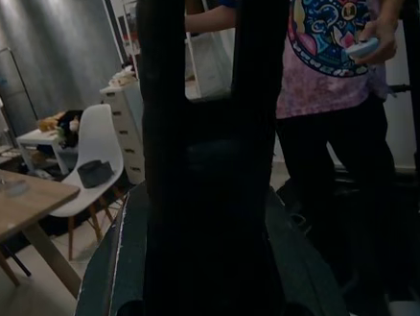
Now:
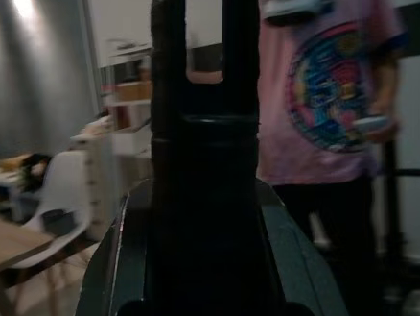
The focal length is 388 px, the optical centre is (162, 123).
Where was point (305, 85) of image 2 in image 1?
[305, 11]
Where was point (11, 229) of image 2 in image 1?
[46, 184]
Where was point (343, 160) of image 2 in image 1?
[350, 85]
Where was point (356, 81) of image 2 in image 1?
out of view
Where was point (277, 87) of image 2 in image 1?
hidden
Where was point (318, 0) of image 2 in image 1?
out of view
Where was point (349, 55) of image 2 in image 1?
out of view
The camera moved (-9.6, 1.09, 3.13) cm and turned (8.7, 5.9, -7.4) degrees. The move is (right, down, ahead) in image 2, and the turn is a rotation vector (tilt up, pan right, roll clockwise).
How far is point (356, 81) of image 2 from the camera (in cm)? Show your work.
In image 1: out of view, so can't triangulate
Depth by eye ≈ 102.7 cm
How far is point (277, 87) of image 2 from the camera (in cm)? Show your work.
In image 1: hidden, so can't triangulate
Depth by eye ≈ 116.0 cm
